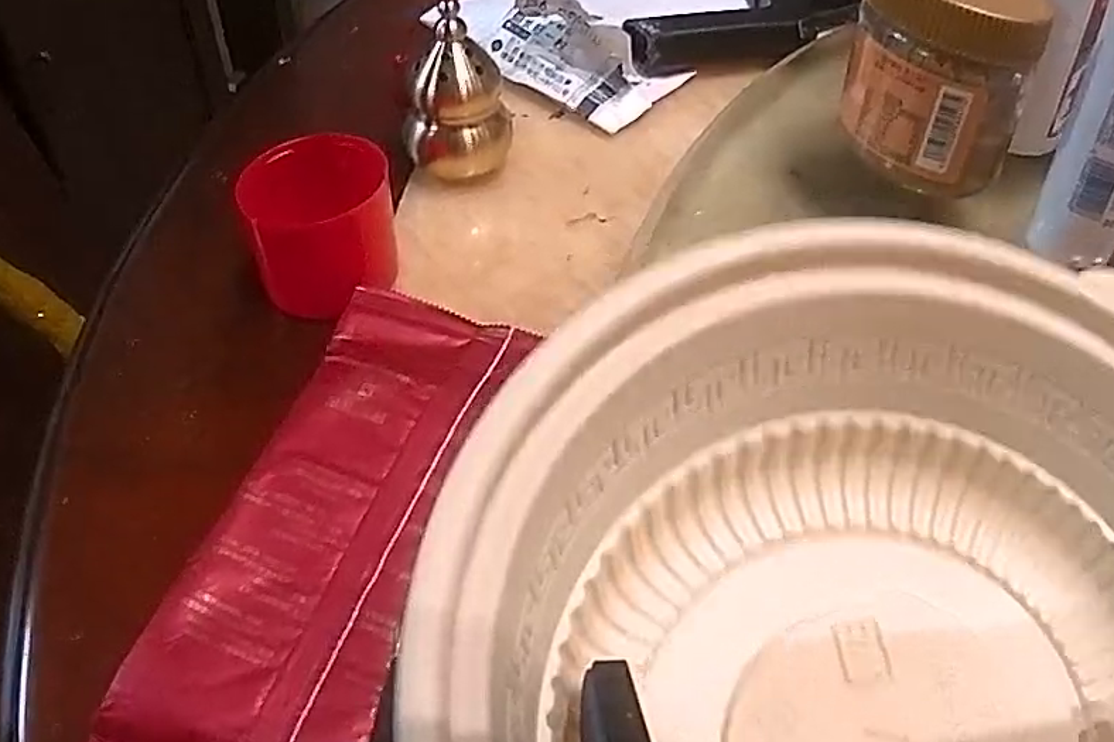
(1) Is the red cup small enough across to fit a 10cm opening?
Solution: yes
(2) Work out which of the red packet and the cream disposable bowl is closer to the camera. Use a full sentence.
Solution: Between the red packet and the cream disposable bowl, the one more in the foreground is the cream disposable bowl.
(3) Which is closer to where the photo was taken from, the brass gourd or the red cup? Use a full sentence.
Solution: Of the brass gourd and the red cup, the camera is closer to the red cup.
